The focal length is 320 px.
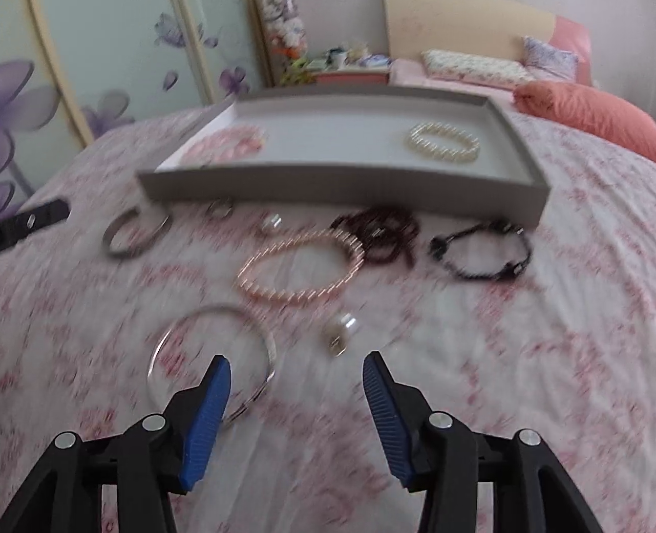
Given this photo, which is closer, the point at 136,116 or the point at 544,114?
the point at 544,114

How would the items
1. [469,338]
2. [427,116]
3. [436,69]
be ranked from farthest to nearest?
[436,69], [427,116], [469,338]

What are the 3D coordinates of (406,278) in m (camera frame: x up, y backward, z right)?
(-0.006, -0.169, 0.043)

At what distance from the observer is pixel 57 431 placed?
11.1 cm

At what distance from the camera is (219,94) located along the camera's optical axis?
147.7cm

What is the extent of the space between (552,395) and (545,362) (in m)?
0.018

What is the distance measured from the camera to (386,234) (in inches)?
7.37

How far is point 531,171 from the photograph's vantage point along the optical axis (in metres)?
0.195

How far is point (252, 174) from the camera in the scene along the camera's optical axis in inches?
8.22

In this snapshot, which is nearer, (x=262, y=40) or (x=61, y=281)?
(x=61, y=281)

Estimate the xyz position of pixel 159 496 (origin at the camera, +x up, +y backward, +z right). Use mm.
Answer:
(-48, -46, -34)

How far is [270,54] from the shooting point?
1.865 m

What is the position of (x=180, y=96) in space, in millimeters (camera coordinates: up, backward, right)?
(816, -1212, -668)

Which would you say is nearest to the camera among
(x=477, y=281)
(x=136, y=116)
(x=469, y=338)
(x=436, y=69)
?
(x=469, y=338)

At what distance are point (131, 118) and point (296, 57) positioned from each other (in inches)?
49.93

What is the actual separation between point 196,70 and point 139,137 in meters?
1.203

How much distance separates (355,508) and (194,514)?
6.6 cm

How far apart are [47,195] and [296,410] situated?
0.515 m

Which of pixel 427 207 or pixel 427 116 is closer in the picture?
pixel 427 207

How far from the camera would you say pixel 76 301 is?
18.0 cm

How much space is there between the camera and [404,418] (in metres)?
0.078

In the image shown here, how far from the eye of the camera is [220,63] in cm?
142.6

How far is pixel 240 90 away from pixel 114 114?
3.259ft
